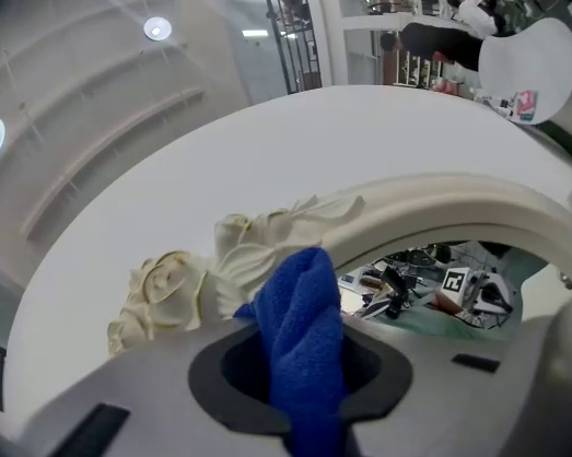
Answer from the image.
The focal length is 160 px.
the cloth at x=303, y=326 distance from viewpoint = 7 cm.
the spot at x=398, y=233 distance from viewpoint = 12 cm.
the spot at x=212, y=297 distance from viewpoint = 9 cm.
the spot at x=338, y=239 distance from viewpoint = 11 cm.
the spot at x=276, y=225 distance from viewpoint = 11 cm.
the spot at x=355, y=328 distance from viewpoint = 7 cm.
